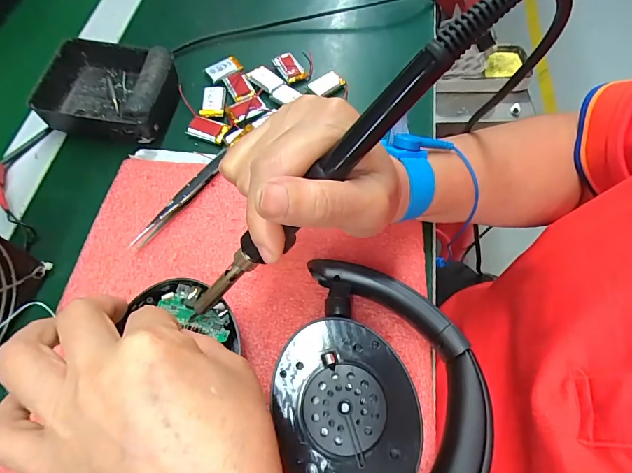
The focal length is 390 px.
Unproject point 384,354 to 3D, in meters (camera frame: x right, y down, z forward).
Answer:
(0.036, 0.063, 0.207)

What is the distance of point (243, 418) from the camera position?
0.147 meters

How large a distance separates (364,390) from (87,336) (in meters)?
0.129

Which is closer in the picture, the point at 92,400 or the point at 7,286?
the point at 92,400

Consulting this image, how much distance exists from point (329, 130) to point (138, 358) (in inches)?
4.60

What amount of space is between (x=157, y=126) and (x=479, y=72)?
1.489 ft

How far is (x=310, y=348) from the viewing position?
210mm

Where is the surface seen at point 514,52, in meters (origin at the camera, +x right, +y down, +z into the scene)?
(0.298, -0.277, 0.587)

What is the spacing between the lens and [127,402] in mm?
136

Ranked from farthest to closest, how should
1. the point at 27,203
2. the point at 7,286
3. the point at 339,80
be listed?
the point at 339,80, the point at 27,203, the point at 7,286

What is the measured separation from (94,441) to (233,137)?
0.762 ft

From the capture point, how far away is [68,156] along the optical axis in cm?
31.2

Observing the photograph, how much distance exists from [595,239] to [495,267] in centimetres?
34.6

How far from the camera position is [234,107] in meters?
0.332

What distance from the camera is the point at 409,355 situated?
0.772 feet

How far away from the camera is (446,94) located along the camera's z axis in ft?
1.878

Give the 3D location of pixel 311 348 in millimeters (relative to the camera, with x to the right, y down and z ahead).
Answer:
(-2, 60, 210)

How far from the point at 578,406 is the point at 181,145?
0.308 metres

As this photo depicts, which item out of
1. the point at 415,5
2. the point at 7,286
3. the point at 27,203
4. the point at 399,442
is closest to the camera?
the point at 399,442

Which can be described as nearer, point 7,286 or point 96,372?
point 96,372

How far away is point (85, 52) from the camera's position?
13.22 inches

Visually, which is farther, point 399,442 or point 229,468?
point 399,442

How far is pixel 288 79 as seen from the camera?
1.138ft
